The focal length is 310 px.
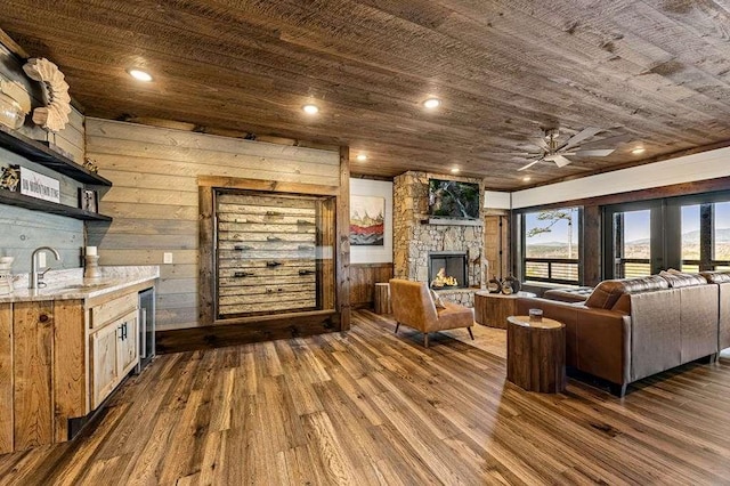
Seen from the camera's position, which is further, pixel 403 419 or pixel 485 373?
pixel 485 373

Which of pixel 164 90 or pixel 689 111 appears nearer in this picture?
pixel 164 90

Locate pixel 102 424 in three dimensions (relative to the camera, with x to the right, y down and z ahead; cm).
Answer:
(-187, 129, 222)

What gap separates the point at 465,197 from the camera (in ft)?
22.2

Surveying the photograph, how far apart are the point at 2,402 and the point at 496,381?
3.60m

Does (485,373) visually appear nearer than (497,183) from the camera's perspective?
Yes

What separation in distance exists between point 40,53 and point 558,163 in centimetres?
549

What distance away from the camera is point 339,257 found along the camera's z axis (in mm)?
4637

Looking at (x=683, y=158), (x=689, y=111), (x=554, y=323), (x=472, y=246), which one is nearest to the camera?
(x=554, y=323)

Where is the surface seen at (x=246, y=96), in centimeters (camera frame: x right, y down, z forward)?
(-119, -148, 314)

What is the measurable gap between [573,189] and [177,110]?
7333mm

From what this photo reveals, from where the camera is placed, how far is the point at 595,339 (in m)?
2.68

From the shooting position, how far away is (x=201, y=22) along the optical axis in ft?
6.82

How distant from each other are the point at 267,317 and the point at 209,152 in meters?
2.28

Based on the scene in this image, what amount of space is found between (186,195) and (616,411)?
4.73 metres

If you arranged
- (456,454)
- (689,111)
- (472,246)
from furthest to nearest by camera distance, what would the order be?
(472,246) > (689,111) > (456,454)

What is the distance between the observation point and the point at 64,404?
2.02m

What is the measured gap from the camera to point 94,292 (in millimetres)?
2092

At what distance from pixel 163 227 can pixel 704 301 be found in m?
5.87

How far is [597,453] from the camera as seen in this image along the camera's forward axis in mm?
1873

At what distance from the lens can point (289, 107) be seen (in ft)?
11.2

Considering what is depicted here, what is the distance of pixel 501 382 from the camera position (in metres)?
2.87

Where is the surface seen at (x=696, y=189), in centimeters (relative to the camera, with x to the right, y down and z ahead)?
(519, -83, 489)
